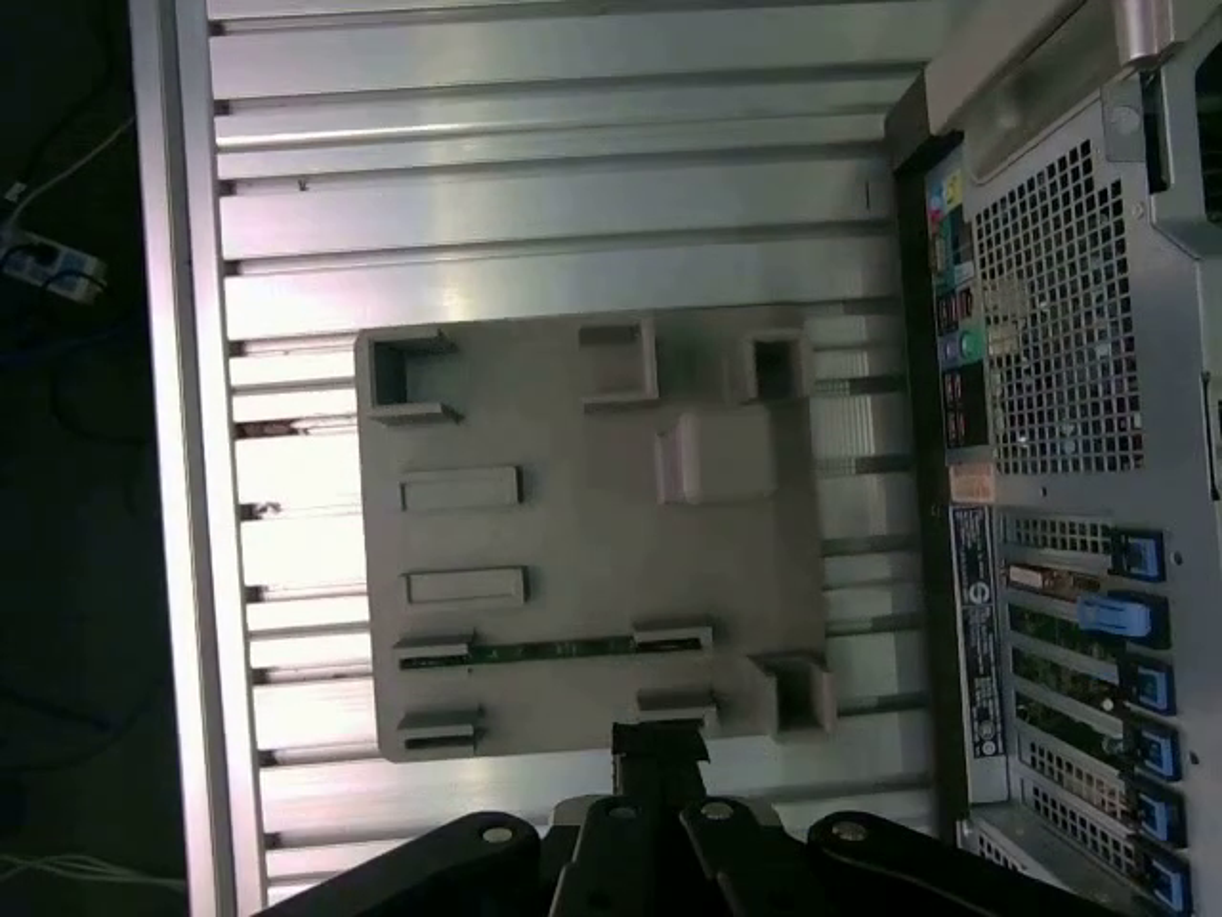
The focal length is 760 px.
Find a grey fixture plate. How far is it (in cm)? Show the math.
Pixel: (556, 409)
Endpoints: (366, 547), (819, 515)
Span in the image = sqrt((819 - 366)**2 + (547 - 515)**2) = 454 px
Physical span ~ 21.7 cm
Depth = focal length * physical span / span in the image = 760 * 21.7 / 454 = 36.3 cm
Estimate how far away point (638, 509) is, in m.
0.36
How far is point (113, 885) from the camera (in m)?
1.14
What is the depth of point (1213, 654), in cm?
21.1
